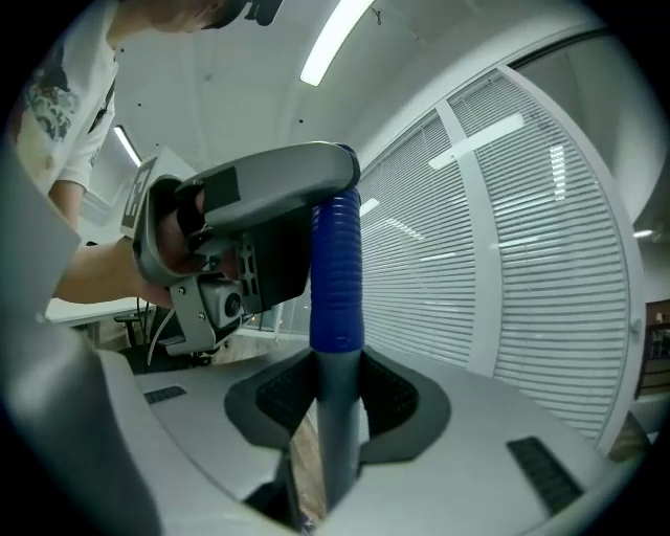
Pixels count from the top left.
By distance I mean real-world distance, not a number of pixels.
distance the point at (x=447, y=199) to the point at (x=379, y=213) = 52 centimeters
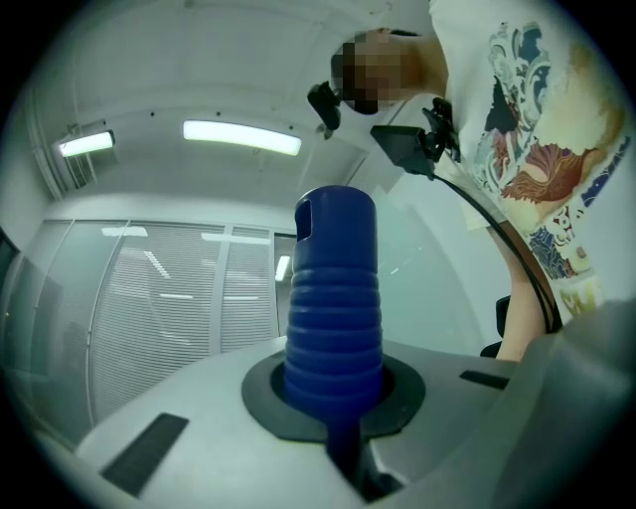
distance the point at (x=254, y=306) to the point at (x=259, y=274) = 32 centimeters
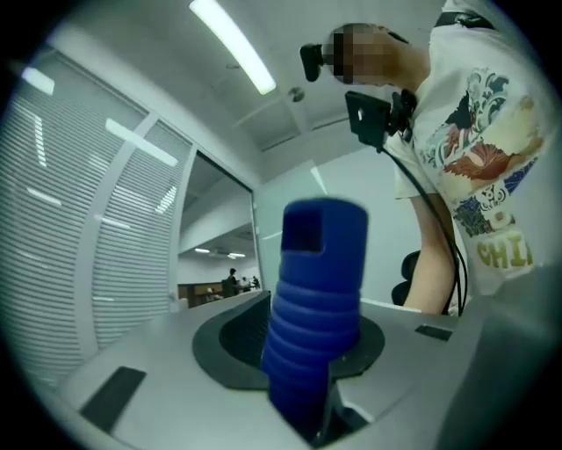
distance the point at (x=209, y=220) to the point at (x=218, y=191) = 84 centimeters
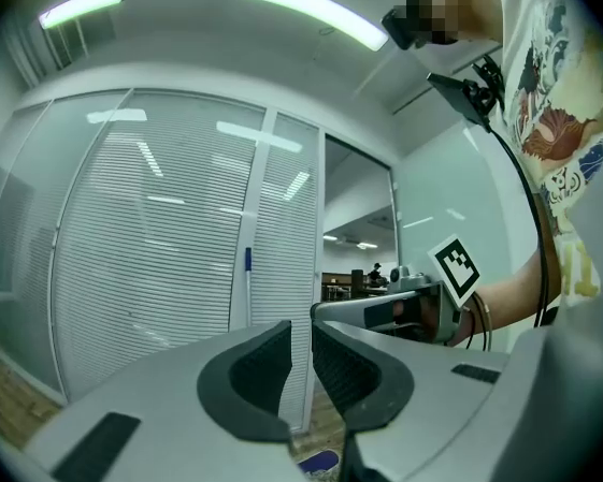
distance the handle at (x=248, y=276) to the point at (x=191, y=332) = 46 centimeters
